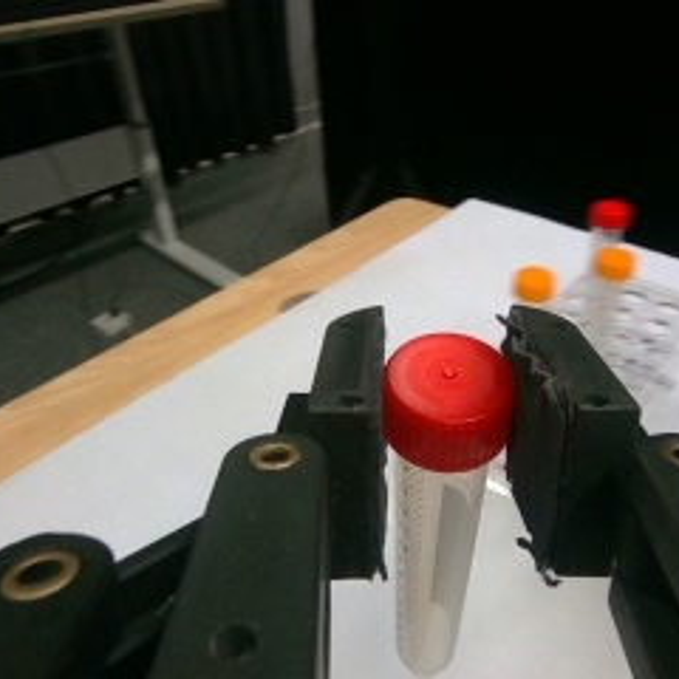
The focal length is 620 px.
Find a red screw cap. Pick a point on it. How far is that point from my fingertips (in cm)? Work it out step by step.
Where the fingertips would meet: pixel (439, 381), depth ≈ 11.4 cm
Red screw cap: pixel (448, 374), depth ≈ 9.0 cm
Ahead = object depth − fingertip depth = 9.0 − 11.4 = -2.4 cm
Right of the fingertips ≈ -0.1 cm
Down from the fingertips ≈ -0.2 cm
Distance = √(ahead² + right² + down²) = √((-2.4)² + (-0.1)² + (-0.2)²) = 2.4 cm
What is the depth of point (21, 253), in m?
1.913
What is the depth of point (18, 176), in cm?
154.8
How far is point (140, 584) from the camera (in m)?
0.066
